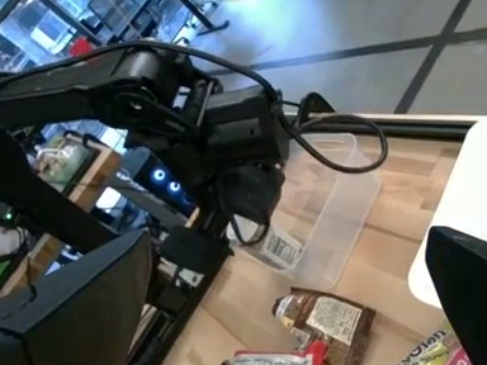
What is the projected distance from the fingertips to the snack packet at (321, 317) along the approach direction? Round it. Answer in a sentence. Only counting the approach direction, the snack packet at (321, 317) is forward of the fingertip plane by 30 centimeters.
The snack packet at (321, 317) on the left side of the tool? no
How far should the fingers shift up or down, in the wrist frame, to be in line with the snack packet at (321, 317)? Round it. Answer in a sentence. Looking through the wrist camera, the vertical separation between the gripper's forward line and the snack packet at (321, 317) is 26 centimeters down.
